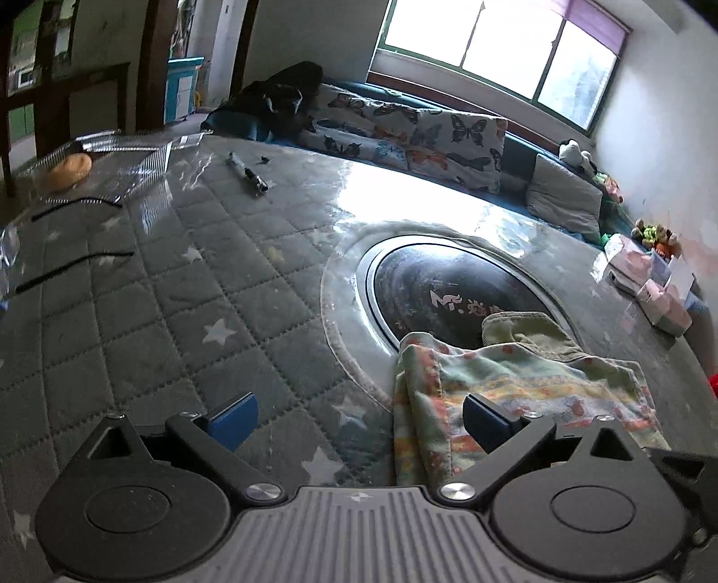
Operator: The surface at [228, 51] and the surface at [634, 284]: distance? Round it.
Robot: 425 cm
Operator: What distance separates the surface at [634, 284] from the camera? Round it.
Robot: 51 cm
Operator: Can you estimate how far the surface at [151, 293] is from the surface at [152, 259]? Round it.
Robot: 5 cm
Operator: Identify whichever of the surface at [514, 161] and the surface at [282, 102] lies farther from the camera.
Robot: the surface at [514, 161]
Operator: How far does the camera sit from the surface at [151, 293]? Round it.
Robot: 23 cm
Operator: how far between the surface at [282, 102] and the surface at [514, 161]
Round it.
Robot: 143 cm
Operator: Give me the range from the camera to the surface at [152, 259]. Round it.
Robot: 26 cm
